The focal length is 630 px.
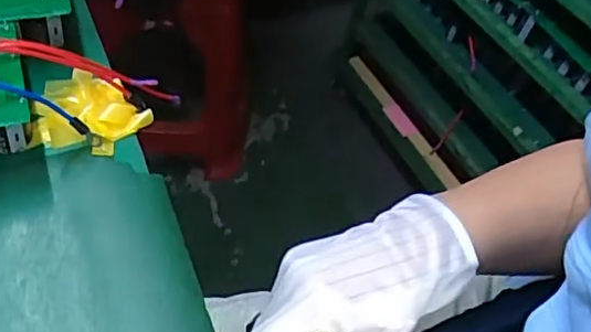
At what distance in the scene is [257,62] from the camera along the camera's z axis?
139.6cm

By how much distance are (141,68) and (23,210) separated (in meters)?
0.803

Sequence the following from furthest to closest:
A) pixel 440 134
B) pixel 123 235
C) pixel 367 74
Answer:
pixel 367 74 > pixel 440 134 > pixel 123 235

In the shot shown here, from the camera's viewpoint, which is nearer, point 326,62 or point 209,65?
point 209,65

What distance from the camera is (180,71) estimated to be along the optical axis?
1.218 metres

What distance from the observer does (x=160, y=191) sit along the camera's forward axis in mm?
426

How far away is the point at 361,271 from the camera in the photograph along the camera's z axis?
1.146 ft

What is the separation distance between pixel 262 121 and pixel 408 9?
1.317 feet

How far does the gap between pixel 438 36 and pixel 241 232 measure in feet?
1.775

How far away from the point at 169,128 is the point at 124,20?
269 mm

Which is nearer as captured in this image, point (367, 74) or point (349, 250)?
point (349, 250)

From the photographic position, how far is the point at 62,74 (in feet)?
1.552

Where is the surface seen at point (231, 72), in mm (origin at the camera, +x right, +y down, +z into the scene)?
(-141, -207, 1366)

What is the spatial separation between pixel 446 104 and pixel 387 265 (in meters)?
0.925

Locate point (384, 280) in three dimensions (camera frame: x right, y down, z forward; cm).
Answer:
(4.7, 6.1, 35.1)

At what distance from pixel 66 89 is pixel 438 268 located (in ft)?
0.976

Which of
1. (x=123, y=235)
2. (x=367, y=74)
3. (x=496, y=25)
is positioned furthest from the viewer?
(x=367, y=74)

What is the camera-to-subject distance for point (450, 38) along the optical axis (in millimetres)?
1224

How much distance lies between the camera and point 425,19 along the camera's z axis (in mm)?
1281

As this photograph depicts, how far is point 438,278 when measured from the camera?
361mm

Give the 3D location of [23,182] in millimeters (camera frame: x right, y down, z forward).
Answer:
(-187, 12, 413)

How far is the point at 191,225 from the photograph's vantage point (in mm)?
1243

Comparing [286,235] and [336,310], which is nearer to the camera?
[336,310]
